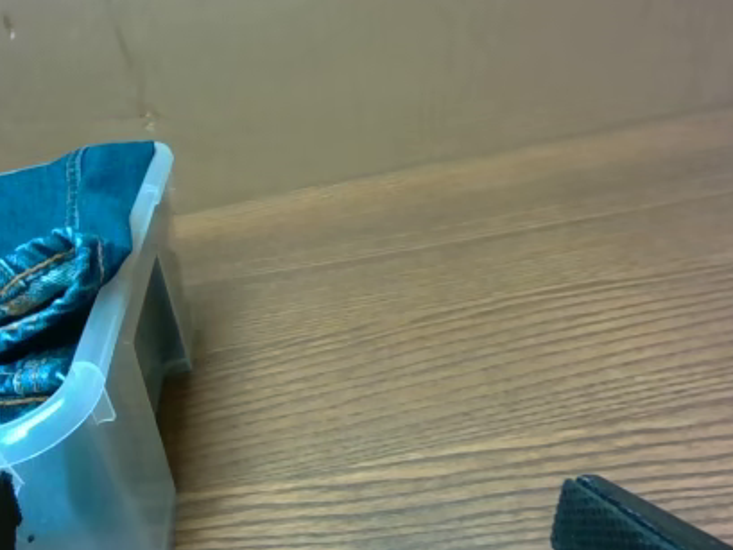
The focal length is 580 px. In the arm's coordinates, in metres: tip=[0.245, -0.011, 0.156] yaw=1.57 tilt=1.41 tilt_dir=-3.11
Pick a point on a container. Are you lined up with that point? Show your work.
Container: pixel (104, 418)
Where the gripper would land if lowered vertically: below the picture
Error right in the picture ≈ -0.073 m
Error up in the picture ≈ 0.082 m
Picture right, in the arm's axes = (cos(yaw), sin(yaw)) = (cos(1.57), sin(1.57)) = (0.001, 1.000)
Picture up, in the arm's axes = (-sin(yaw), cos(yaw)) = (-1.000, 0.001)
Move = error right * picture right + error up * picture up = -0.073 * (0.001, 1.000) + 0.082 * (-1.000, 0.001) = (-0.082, -0.073) m
Goal = tip + move = (0.245, -0.011) + (-0.082, -0.073) = (0.163, -0.084) m
Distance to move = sqrt((-0.082)^2 + (-0.073)^2) = 0.110 m
Lined up (within 0.02 m)? 0.110 >= 0.02, so no
